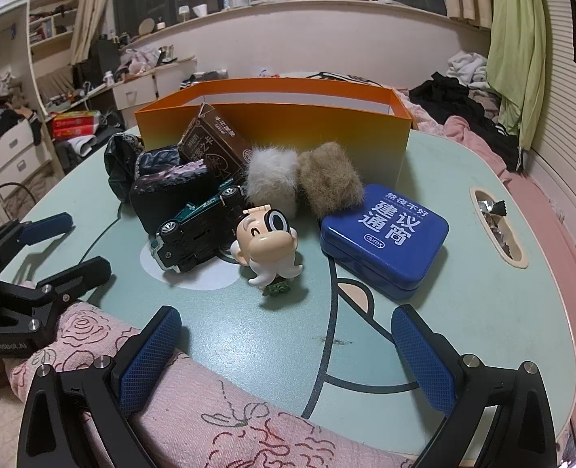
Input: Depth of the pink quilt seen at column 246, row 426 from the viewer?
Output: 2.6 inches.
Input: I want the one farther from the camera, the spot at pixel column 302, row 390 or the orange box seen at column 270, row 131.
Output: The orange box seen at column 270, row 131.
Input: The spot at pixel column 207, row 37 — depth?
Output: 40.9 inches.
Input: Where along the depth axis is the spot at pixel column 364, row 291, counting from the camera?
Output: 5.0 inches.
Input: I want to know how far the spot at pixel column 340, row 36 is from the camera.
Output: 39.7 inches.
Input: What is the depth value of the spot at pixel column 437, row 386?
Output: 2.4 inches.
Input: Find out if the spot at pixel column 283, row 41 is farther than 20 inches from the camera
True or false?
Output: True.
